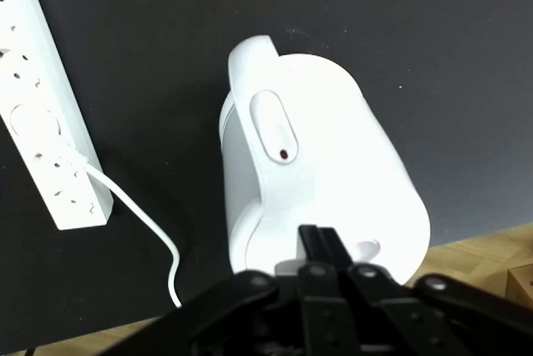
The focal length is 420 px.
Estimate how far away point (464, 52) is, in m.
0.361
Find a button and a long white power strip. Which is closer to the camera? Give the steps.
Button: pixel (270, 119), depth ≈ 22.3 cm
Long white power strip: pixel (3, 29), depth ≈ 30.5 cm
Depths: 22.3 < 30.5
Closer: button
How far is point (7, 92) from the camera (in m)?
0.329
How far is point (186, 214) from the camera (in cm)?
45.6
